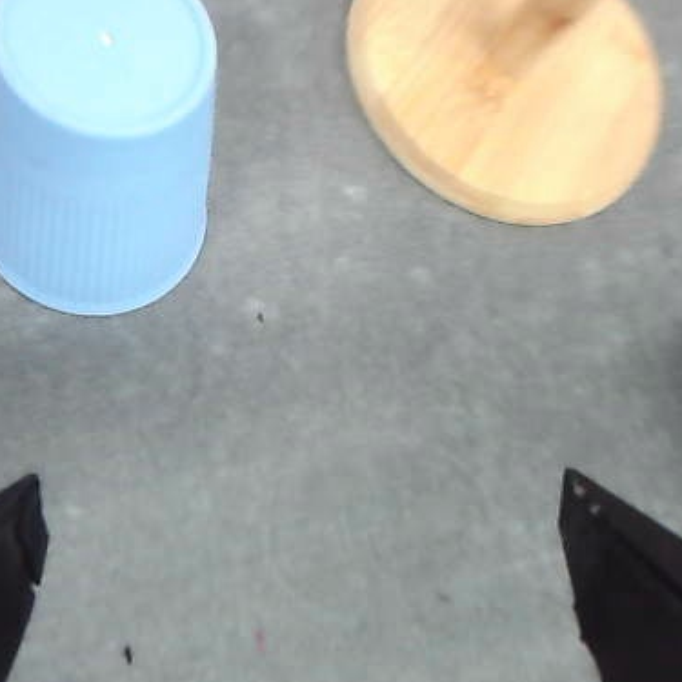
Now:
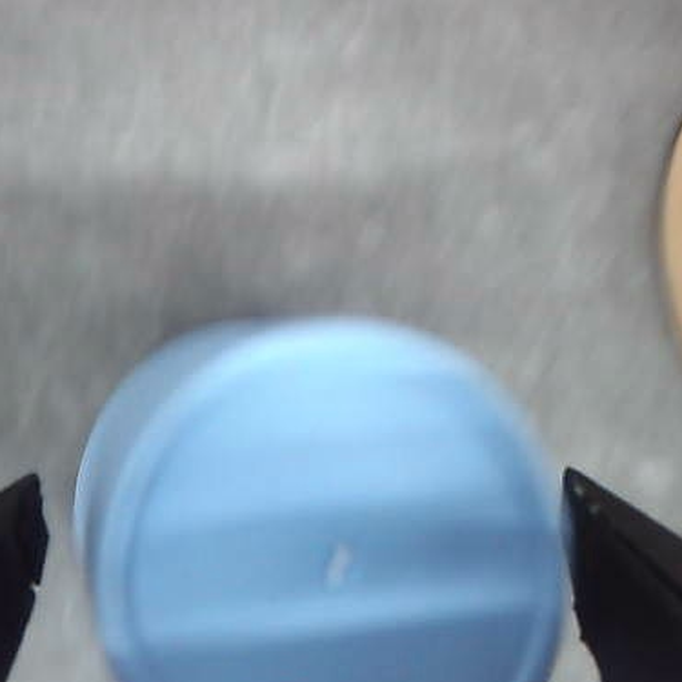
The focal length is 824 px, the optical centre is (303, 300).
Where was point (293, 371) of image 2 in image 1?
out of view
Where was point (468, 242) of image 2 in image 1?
[223, 62]
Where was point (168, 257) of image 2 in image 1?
hidden
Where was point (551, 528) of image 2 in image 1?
moved
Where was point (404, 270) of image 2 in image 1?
hidden
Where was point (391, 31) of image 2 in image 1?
out of view
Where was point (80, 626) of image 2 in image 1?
out of view
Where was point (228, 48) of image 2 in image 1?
out of view
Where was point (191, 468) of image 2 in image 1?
out of view
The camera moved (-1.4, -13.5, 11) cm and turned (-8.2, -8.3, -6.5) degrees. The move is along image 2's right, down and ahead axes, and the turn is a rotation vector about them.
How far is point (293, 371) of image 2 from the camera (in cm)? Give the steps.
Same point in image 1: out of view, so can't triangulate
Estimated depth ≈ 10.1 cm
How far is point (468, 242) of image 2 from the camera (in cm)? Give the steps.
Same point in image 1: (223, 62)
Lens distortion: small
Corrected for the turn = (223, 62) rotated by (8.2, 8.3, 6.5) degrees = (377, -73)
Disparity in y = -73 − 242 = -315 px
Pixels from centre = -73 − 300 = -373 px
Depth = (focal length × move down − pixels from centre × move ahead) / disparity = (824 × (-13.5) − (-373) × 11) / (-315) = (-11124 − (-4103)) / (-315) = -7021 / (-315) = 22.3 cm
